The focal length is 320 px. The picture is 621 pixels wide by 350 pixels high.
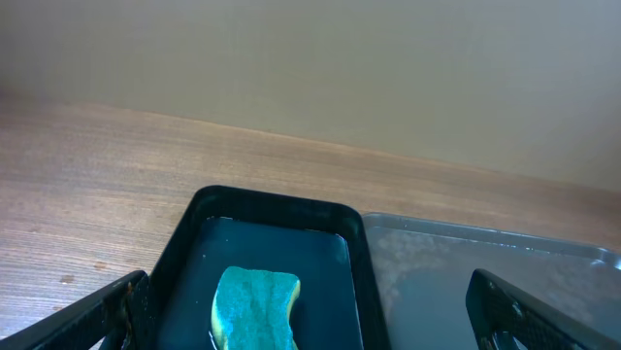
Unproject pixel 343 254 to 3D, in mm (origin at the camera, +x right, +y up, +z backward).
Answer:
(37, -87, -353)

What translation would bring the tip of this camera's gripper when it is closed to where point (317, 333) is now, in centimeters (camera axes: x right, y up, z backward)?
(0.7, -9.9, -16.9)

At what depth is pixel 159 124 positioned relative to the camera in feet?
1.789

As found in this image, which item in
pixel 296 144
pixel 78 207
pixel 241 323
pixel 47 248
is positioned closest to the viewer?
pixel 241 323

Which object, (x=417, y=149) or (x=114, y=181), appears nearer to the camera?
(x=114, y=181)

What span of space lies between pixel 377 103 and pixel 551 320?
1.788 ft

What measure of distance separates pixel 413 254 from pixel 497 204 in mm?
256

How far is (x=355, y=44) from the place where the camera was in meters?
0.524

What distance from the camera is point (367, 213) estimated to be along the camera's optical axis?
1.438 ft

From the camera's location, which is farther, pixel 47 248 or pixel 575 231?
pixel 575 231

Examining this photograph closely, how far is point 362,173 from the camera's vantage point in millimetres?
537

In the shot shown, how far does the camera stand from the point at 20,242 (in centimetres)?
28.8

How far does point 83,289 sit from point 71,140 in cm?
29.0

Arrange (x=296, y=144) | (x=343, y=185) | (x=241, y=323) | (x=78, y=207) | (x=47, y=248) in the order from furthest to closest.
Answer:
(x=296, y=144) > (x=343, y=185) > (x=78, y=207) > (x=47, y=248) > (x=241, y=323)

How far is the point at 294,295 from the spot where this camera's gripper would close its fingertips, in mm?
182

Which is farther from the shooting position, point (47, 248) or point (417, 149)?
point (417, 149)

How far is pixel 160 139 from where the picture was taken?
50.3cm

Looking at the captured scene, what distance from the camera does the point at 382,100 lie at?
1.886 ft

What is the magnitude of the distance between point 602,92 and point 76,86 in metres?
0.953

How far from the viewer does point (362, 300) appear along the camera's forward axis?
0.296 m

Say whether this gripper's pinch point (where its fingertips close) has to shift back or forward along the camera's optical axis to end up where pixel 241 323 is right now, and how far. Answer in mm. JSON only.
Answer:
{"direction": "forward", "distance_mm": 132}

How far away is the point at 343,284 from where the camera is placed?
0.316m

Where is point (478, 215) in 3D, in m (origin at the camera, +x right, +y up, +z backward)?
(0.265, -0.062, -0.494)

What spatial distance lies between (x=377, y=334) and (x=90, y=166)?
1.315 ft

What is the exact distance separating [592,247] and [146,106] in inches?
29.52

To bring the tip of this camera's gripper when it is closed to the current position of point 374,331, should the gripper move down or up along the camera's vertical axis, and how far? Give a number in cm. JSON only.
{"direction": "down", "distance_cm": 9.6}

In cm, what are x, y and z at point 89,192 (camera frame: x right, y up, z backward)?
(-25.8, -2.0, -36.4)
